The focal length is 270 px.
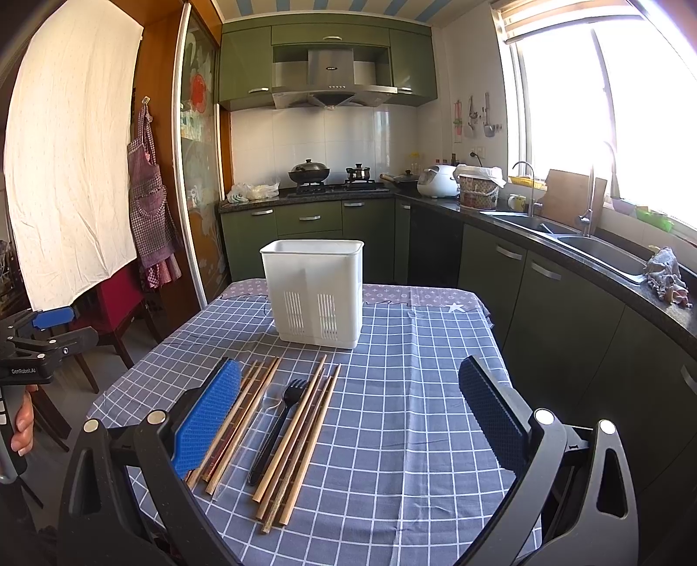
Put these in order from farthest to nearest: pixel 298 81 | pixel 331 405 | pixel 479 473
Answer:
pixel 298 81 > pixel 331 405 > pixel 479 473

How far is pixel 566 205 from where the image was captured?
0.922 metres

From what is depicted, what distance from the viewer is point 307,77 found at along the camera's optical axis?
1.595m

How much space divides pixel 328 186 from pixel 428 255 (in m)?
1.045

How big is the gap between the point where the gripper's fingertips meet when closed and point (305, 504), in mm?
183

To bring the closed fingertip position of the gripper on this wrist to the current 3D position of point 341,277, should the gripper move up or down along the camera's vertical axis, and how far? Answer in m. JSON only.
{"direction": "up", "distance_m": 0.049}

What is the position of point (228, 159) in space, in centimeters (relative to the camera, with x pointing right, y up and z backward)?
(-99.3, 108.7, -193.6)

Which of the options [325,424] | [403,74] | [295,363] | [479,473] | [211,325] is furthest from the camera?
[403,74]

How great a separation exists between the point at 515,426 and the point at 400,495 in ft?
0.669

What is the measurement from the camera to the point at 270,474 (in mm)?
215

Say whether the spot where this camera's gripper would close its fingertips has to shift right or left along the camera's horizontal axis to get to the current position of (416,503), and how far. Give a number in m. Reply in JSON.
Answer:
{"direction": "right", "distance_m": 0.064}

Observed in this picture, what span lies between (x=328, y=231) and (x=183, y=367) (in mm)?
1641

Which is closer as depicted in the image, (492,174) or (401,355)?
(401,355)

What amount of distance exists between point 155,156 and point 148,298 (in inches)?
36.90

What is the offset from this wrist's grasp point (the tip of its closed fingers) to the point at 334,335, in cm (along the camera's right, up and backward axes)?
(-1.9, -3.6, -27.5)

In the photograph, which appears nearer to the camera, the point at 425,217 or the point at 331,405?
the point at 331,405

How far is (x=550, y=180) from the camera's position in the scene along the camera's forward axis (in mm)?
1021

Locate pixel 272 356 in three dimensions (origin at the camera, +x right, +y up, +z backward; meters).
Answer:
(-0.116, -0.108, -0.400)

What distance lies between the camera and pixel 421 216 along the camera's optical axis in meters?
1.503

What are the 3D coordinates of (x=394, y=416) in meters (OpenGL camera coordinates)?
(0.057, -0.153, -0.288)

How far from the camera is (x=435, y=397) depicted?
0.310 m

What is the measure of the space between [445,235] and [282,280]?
3.604ft

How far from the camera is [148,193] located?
3.317 feet

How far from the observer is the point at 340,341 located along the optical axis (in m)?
0.408

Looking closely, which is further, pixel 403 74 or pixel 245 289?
pixel 403 74

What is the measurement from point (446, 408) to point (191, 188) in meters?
1.555

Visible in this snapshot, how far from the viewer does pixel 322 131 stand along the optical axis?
2.067m
